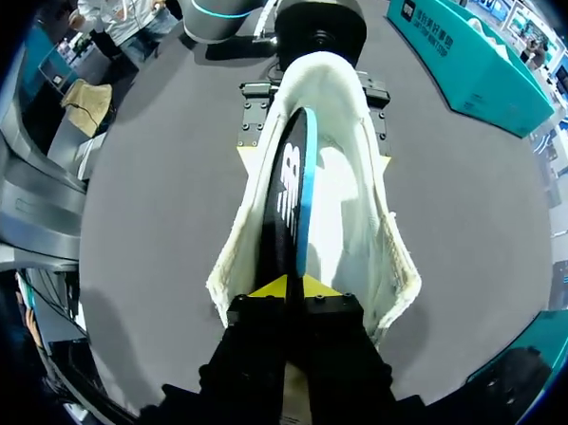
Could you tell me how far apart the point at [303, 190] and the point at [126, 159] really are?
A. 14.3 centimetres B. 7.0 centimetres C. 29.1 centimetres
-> C
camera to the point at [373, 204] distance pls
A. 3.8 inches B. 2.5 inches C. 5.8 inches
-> A
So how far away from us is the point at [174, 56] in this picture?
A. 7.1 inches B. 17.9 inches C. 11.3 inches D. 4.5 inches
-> C
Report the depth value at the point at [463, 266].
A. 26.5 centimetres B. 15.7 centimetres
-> B
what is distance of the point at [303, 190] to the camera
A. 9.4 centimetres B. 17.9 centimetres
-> A
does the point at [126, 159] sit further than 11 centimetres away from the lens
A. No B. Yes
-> B
